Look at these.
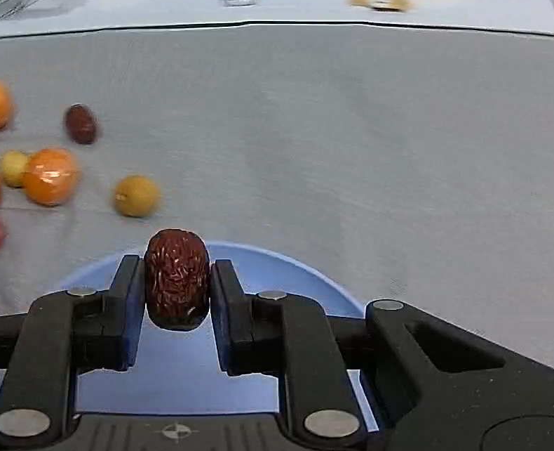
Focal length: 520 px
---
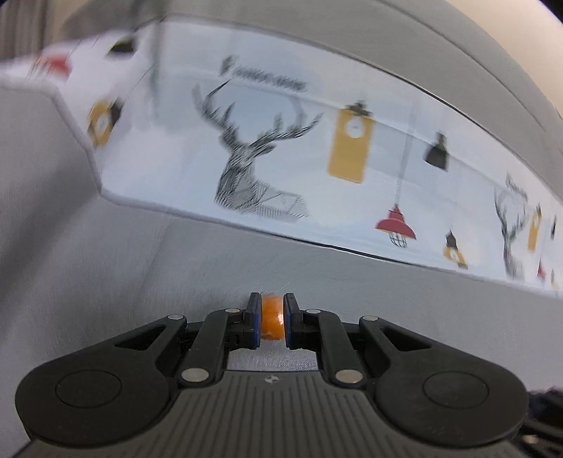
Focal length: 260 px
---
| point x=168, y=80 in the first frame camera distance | 0.398 m |
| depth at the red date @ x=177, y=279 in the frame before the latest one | 0.135 m |
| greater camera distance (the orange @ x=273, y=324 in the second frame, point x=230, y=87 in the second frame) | point x=230, y=87 in the second frame |
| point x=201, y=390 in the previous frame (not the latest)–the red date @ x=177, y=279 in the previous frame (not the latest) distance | 0.133 m |
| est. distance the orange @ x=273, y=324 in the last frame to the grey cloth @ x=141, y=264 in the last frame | 0.141 m |
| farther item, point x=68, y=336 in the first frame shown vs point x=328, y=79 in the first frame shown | point x=328, y=79 in the first frame shown |
